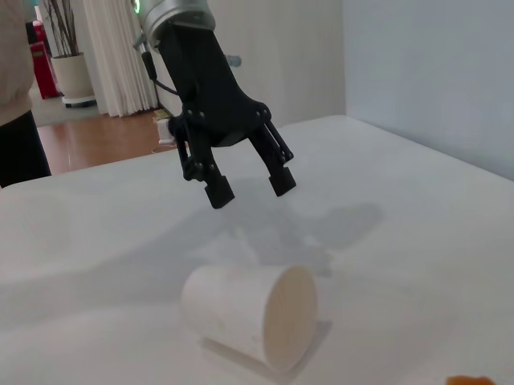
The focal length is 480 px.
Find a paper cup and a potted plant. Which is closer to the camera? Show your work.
Paper cup: pixel (253, 314), depth ≈ 31.1 cm
Potted plant: pixel (67, 57), depth ≈ 373.0 cm
Depths: 31.1 < 373.0
Closer to the camera: paper cup
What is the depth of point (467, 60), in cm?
59.3
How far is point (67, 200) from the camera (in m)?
0.66
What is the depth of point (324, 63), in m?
1.18
